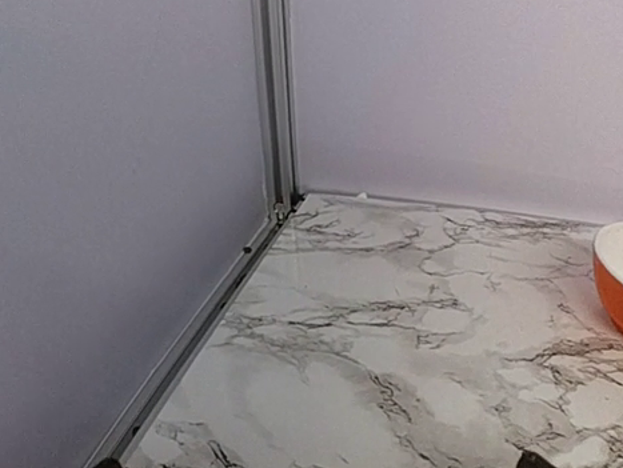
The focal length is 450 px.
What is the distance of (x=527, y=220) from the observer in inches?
16.71

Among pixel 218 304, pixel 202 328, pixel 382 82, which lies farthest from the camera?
pixel 382 82

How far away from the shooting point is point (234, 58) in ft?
1.345

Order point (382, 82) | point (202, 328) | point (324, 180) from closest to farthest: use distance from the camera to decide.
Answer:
point (202, 328), point (382, 82), point (324, 180)

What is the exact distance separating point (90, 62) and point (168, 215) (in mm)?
137

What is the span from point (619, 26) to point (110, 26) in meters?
0.449

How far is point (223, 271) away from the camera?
43.1 centimetres

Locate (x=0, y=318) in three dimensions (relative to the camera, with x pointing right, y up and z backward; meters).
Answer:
(-0.160, -0.042, -0.191)

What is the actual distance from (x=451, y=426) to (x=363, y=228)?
0.743ft

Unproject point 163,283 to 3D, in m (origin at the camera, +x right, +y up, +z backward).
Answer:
(-0.115, -0.038, -0.337)

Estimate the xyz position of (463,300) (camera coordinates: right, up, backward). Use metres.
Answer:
(0.114, -0.049, -0.321)

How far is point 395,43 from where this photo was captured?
43.0 cm

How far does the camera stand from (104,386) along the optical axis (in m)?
0.271

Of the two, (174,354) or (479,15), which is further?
(479,15)

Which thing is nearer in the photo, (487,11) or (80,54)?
(80,54)

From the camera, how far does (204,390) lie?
0.259 metres

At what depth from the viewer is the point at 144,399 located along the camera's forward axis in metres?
0.302

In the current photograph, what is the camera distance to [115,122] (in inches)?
10.56

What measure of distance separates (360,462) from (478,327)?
13.4 cm

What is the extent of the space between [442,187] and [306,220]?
0.539 ft

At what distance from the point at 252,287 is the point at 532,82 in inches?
13.33

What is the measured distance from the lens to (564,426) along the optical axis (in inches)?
8.47

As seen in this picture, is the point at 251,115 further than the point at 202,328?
Yes
